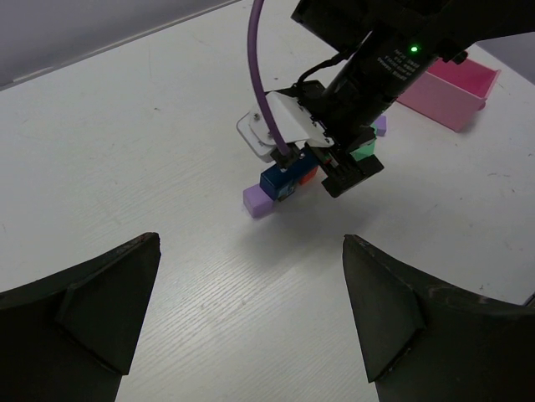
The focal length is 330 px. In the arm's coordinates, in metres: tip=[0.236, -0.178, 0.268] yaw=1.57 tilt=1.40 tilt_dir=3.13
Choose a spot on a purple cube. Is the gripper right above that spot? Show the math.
Purple cube: pixel (259, 204)
Going straight down, the gripper lands at: (239, 329)
Offset right in the image ≈ 0.019 m
Offset up in the image ≈ 0.144 m
Image right, in the arm's axes = (cos(yaw), sin(yaw)) = (cos(1.57), sin(1.57)) = (0.001, 1.000)
Image up, in the arm's axes = (-sin(yaw), cos(yaw)) = (-1.000, 0.001)
Move = offset right × image right + offset up × image up = 0.019 × (0.001, 1.000) + 0.144 × (-1.000, 0.001) = (-0.144, 0.019) m
New position = tip + move = (0.236, -0.178) + (-0.144, 0.019) = (0.092, -0.159) m
Length of the move = √((-0.144)² + 0.019²) = 0.145 m
Lined up (within 0.02 m)? 0.145 ≥ 0.02, so no
